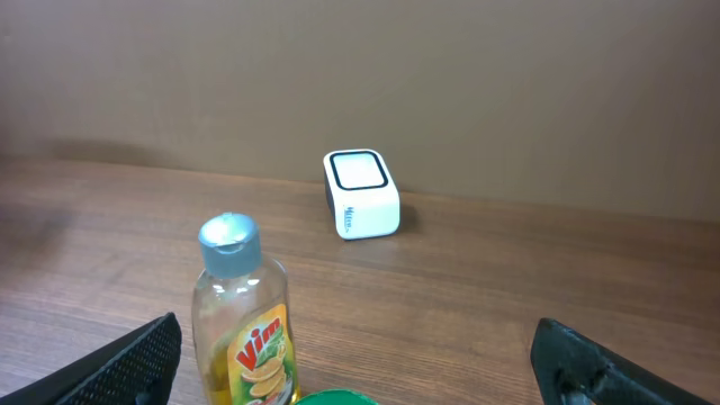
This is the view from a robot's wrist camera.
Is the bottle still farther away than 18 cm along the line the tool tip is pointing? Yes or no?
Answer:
No
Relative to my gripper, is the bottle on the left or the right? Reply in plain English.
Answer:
For alignment with the bottle, the direction of travel is left.
